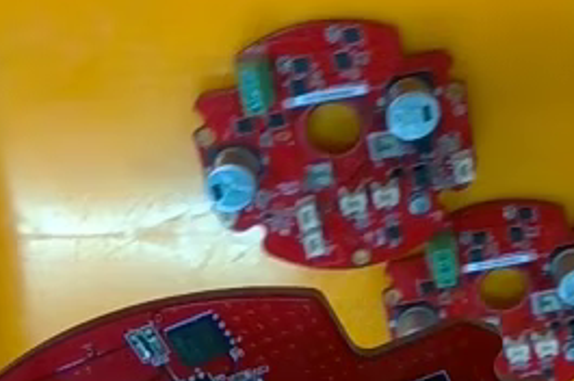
How wide is the red circuit board near 380,191 from the gripper's point of view? -> 9.0 centimetres
what depth is the red circuit board near 380,191 at -> 29.0 centimetres
